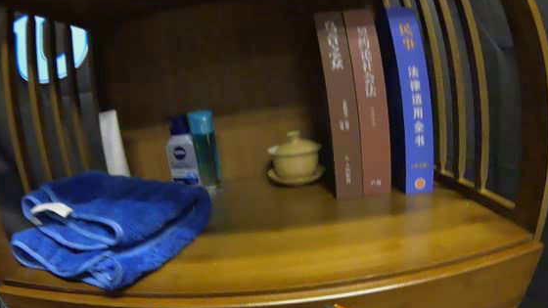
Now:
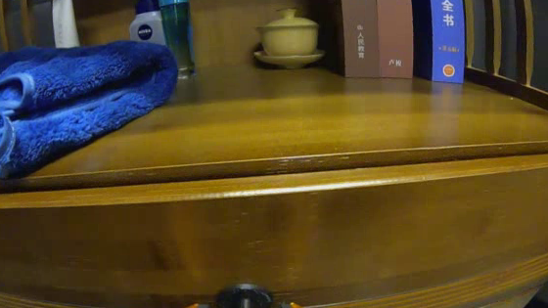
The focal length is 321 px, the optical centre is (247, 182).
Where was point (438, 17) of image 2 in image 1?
[411, 139]
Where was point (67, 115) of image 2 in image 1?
[144, 251]
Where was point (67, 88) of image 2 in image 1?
[142, 233]
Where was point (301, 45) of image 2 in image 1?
[304, 168]
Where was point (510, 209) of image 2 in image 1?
[427, 306]
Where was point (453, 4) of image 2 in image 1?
[424, 124]
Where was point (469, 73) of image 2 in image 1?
[439, 179]
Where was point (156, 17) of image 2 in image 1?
[188, 140]
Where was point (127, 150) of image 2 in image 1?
[187, 276]
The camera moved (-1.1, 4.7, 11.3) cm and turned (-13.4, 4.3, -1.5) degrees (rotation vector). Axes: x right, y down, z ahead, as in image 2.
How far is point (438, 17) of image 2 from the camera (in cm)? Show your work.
Match in image 1: (411, 139)
Lens distortion: too large to triangulate
Depth by eye ≈ 22.6 cm
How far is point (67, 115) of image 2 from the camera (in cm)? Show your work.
Match in image 1: (144, 251)
Lens distortion: too large to triangulate
Depth by eye ≈ 15.5 cm
